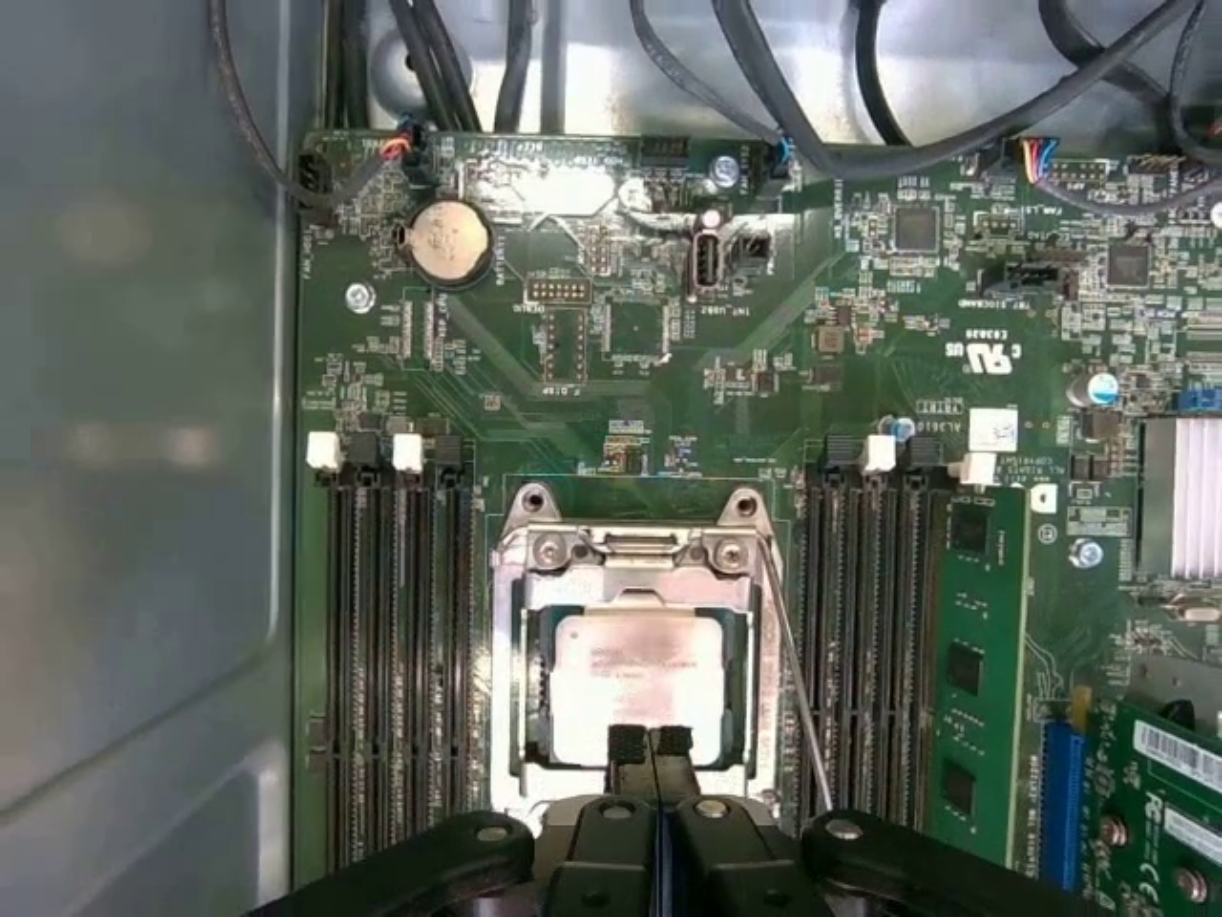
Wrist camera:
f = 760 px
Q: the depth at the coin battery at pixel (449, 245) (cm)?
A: ~19.1 cm
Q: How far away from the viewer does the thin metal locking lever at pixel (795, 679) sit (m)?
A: ~0.199 m
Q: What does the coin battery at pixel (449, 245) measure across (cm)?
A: ~2.1 cm
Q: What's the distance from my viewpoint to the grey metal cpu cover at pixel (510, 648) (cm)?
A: ~19.8 cm
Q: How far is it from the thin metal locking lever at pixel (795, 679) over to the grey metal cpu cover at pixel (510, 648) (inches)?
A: ~3.0 in
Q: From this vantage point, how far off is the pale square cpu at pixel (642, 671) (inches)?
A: ~7.6 in
